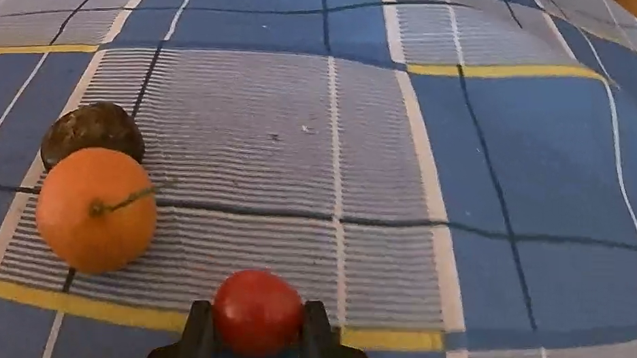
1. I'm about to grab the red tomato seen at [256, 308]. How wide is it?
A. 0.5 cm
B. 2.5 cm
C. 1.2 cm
B.
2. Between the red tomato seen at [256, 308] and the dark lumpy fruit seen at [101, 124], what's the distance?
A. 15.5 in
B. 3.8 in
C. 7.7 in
B.
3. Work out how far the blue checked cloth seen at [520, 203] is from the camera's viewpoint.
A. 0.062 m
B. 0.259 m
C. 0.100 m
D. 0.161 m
D.
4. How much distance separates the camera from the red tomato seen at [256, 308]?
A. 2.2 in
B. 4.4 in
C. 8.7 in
B.
